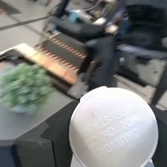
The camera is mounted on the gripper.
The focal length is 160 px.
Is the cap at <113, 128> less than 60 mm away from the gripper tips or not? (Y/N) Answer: Y.
